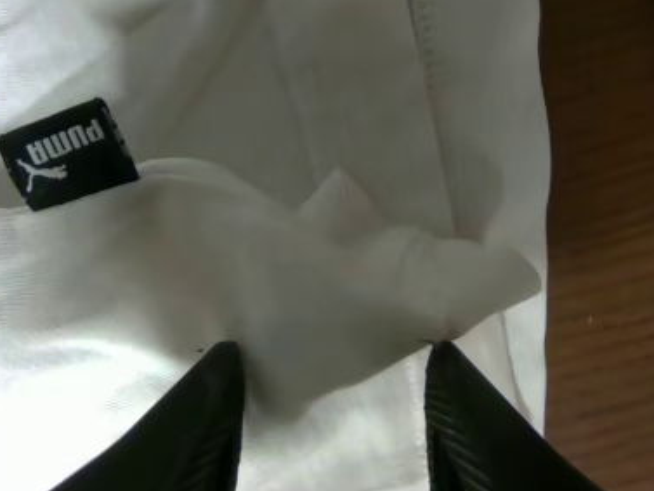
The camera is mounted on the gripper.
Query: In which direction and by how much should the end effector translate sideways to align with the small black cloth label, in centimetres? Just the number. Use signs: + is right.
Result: -5.0
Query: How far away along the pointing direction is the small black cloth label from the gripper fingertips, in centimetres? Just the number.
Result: 2.6
